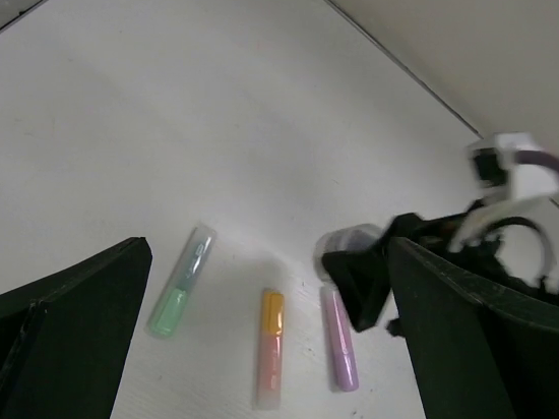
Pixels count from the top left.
Question: Of the two, the spot at pixel (523, 193) and the spot at pixel (182, 18), which one is farther back?
Answer: spot at pixel (182, 18)

Question: Assess if the spot at pixel (25, 219) is at a larger distance from the camera than the spot at pixel (5, 375). True or false?
Answer: True.

Question: I want to know how far the spot at pixel (251, 408) is from the spot at pixel (468, 0). (in inches) Roughly is fine.
Answer: 24

